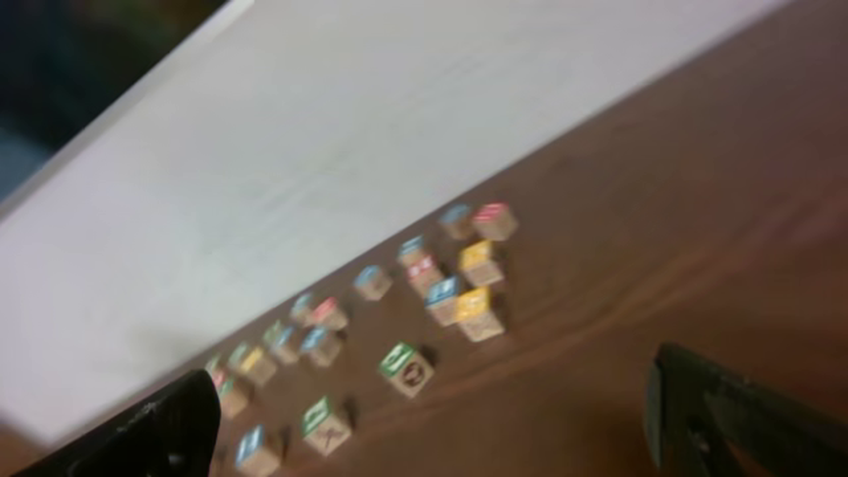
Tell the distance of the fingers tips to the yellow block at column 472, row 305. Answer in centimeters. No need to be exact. 27 cm
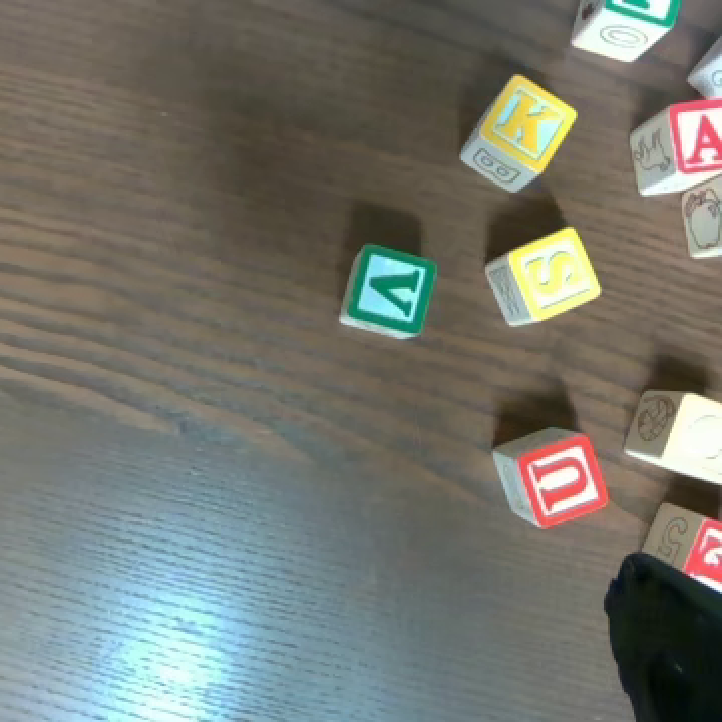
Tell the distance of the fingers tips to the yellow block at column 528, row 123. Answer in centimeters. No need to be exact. 23 cm
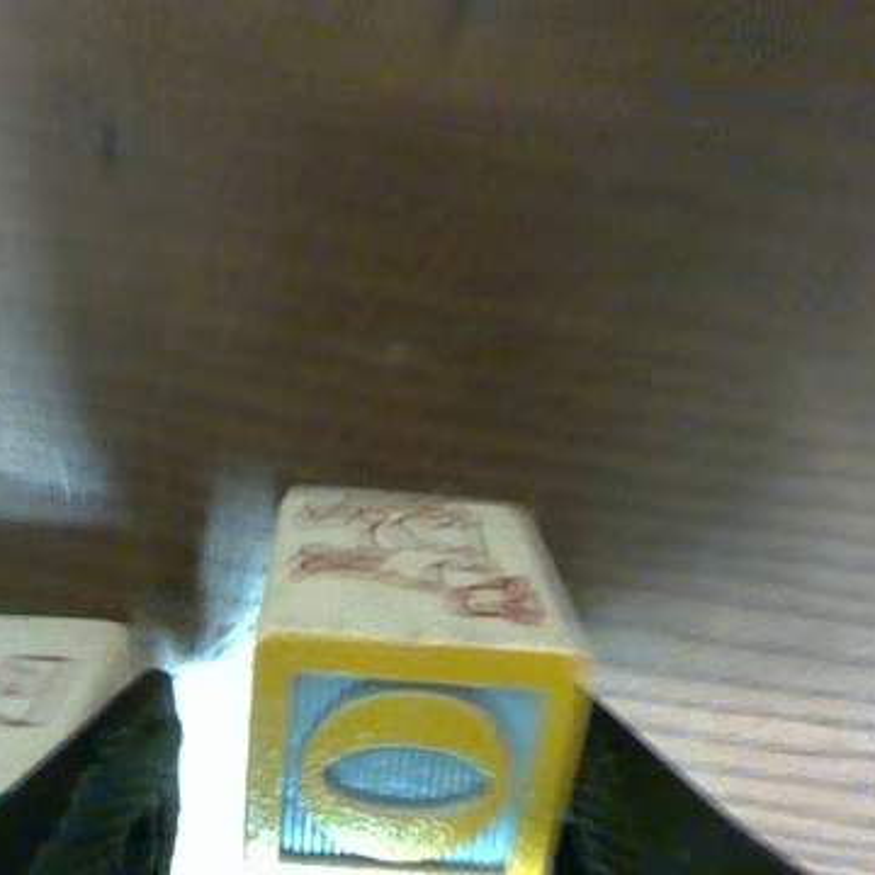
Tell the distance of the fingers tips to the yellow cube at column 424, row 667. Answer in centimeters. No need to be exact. 3 cm
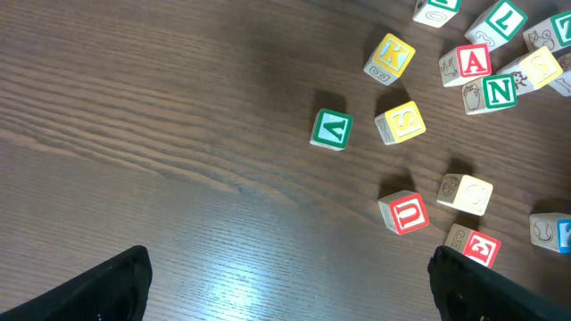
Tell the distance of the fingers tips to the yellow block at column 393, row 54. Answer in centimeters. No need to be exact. 23 cm
